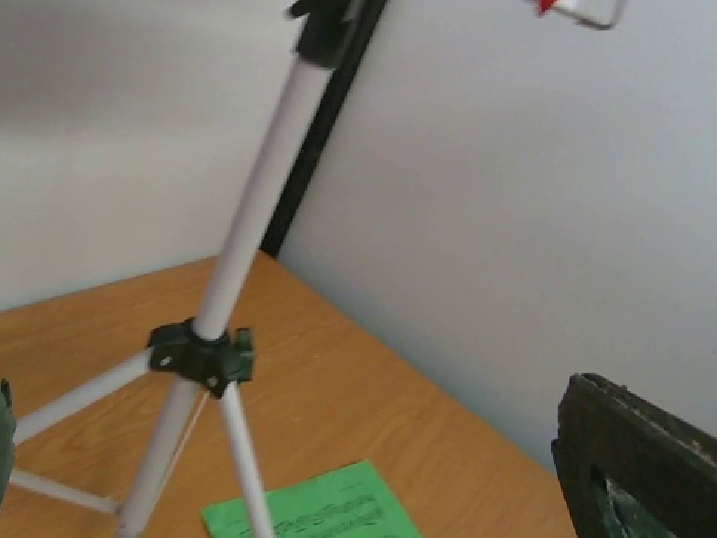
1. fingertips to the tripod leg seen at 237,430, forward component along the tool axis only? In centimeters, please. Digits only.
18.8
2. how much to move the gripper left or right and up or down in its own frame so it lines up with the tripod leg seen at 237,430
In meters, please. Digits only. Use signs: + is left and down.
[0.025, 0.203]
